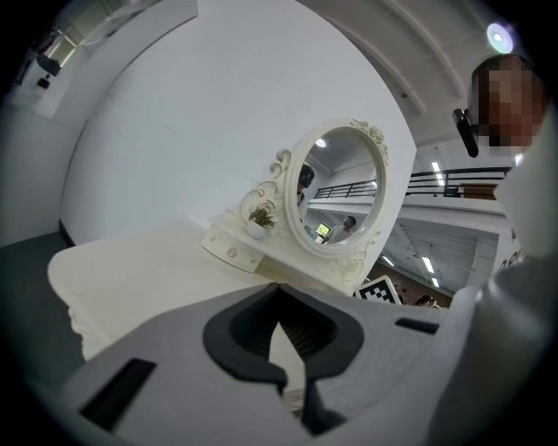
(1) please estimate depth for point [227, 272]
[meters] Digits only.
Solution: 0.311
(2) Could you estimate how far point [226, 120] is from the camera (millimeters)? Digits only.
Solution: 422
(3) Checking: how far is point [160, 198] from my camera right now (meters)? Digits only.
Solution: 0.412
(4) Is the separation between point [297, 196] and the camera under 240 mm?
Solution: No
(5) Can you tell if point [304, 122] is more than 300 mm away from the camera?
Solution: Yes
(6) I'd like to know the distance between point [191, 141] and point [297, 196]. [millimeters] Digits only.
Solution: 475
